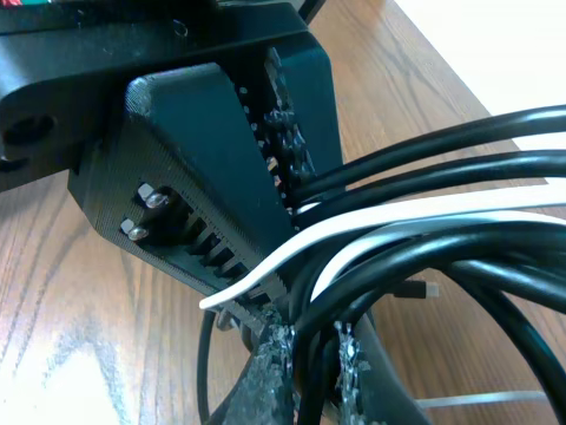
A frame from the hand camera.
From the camera's point of view, is the point at column 191, row 333 or the point at column 275, row 217 farther away? -> It would be the point at column 191, row 333.
How far is the point at column 191, row 333 away from the point at column 244, row 38? Measure in mm. -> Close to 283 mm.
From this vantage point, how far off is the point at column 155, row 380? Measure in mm. -> 294 mm, roughly.
